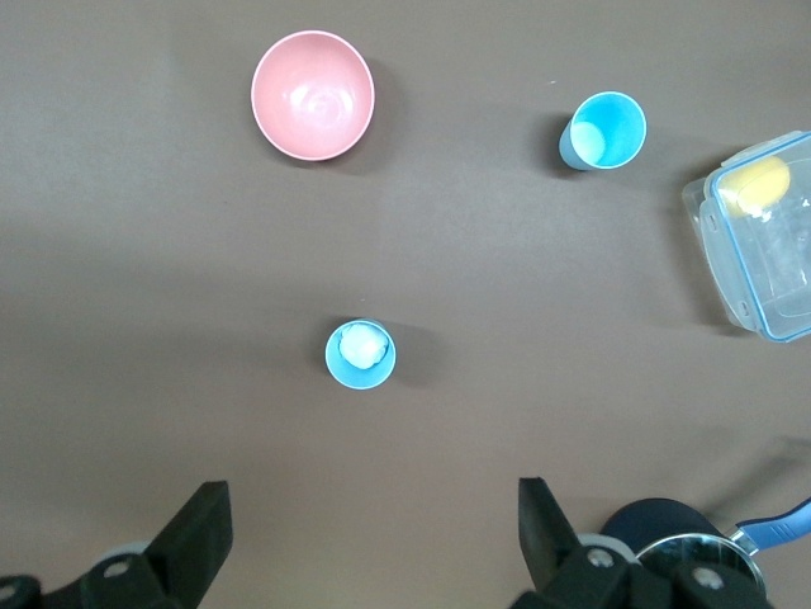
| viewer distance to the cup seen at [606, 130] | 558 millimeters |
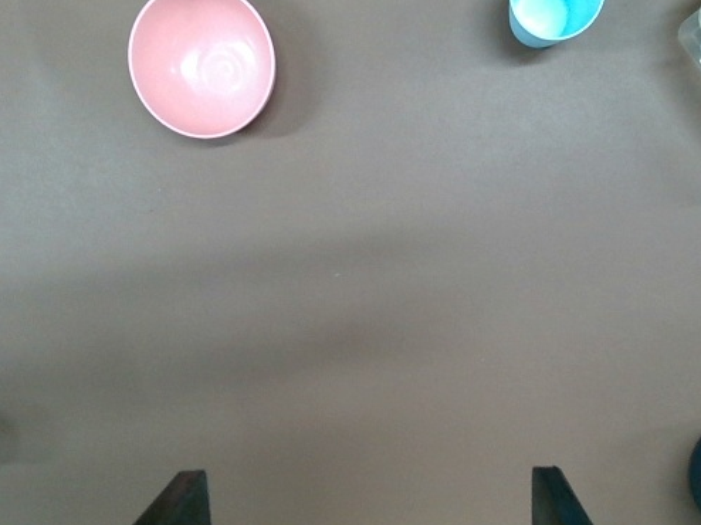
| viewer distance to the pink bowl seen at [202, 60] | 529 millimeters |
